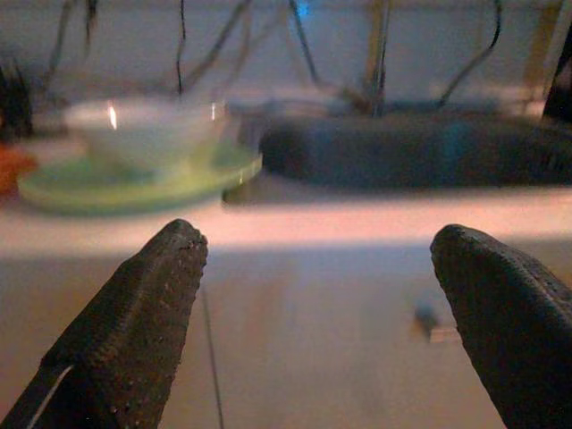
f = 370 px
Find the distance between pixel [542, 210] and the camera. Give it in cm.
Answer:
32.6
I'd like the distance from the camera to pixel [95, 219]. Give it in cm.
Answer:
29.8
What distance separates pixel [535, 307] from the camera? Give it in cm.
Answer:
6.4
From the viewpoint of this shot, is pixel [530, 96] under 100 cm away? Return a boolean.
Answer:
true
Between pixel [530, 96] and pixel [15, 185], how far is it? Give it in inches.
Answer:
36.8
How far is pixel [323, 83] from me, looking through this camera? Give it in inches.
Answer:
28.6
